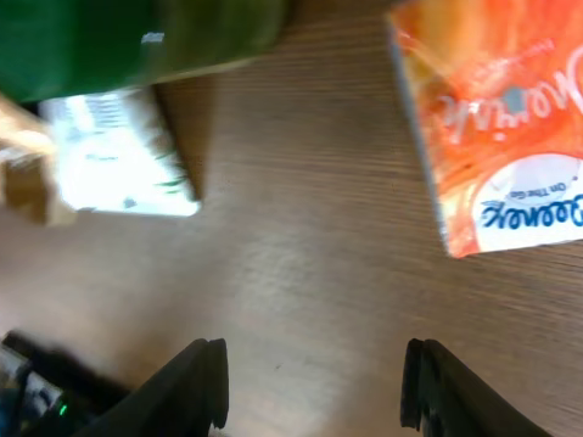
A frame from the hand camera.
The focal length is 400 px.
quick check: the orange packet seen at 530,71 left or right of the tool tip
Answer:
right
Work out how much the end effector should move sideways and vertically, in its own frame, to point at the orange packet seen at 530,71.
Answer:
0.052 m right, then 0.064 m up
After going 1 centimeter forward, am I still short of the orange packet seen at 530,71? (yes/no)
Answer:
yes
